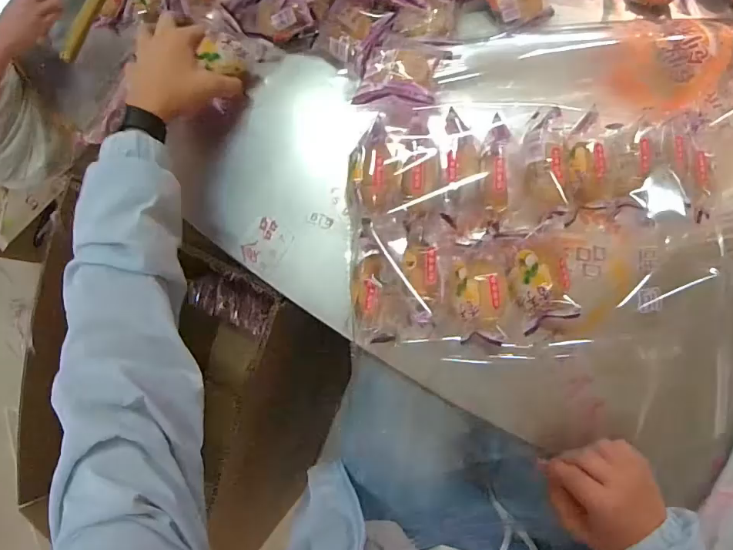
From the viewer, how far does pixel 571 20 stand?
41.4 cm

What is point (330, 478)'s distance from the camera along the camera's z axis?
1.570 feet

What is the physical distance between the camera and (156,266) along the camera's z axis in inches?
13.90

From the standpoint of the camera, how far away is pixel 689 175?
0.33 meters

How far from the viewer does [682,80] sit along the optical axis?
1.231 ft

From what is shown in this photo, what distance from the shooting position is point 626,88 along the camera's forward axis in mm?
407

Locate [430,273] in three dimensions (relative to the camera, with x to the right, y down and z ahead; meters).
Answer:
(0.049, -0.001, 0.367)

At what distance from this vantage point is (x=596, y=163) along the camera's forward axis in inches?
13.50

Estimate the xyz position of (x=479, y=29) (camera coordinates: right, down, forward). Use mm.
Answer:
(107, -249, 427)

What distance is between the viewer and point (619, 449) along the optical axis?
1.116 ft

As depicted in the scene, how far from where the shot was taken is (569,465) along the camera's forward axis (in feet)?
1.12

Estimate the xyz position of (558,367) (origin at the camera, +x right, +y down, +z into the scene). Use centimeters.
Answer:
(17.0, 8.9, 40.4)
